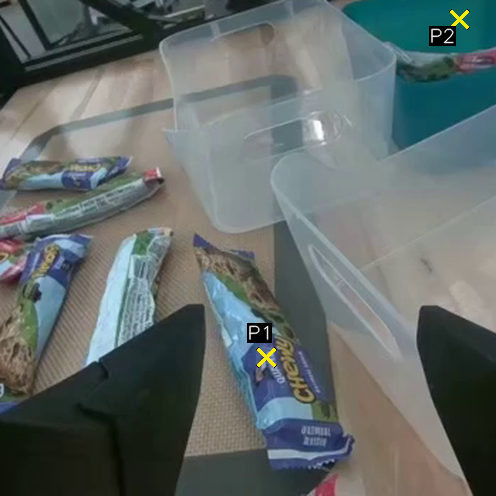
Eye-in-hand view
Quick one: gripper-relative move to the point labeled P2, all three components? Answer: Right by 6.2 in, up by 3.8 in, forward by 13.8 in.
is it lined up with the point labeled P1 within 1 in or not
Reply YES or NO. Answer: NO.
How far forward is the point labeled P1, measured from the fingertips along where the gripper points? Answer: 2.6 in.
